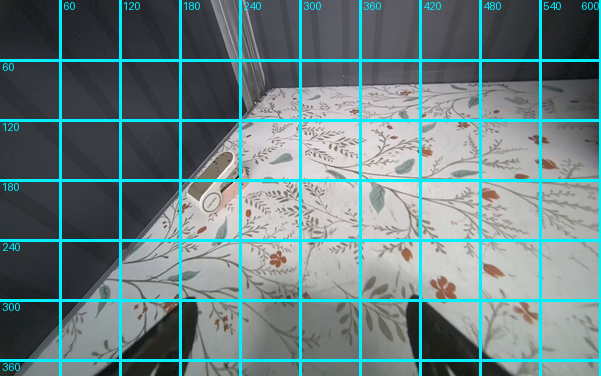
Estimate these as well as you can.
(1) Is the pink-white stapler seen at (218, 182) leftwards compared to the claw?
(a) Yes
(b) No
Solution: a
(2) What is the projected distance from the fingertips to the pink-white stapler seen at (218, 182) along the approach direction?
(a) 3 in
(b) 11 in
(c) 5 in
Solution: c
